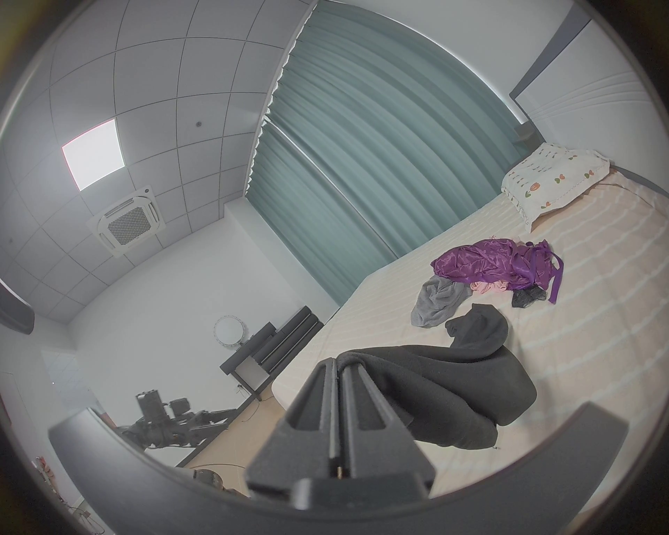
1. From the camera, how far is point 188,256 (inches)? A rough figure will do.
Looks like 103 in.
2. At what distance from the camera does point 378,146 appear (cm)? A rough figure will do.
144 cm from the camera.
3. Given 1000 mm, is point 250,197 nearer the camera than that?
nope
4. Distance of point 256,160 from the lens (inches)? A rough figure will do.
97 in or so.
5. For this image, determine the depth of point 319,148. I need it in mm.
I'd estimate 1785 mm.
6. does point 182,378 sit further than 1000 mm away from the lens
yep
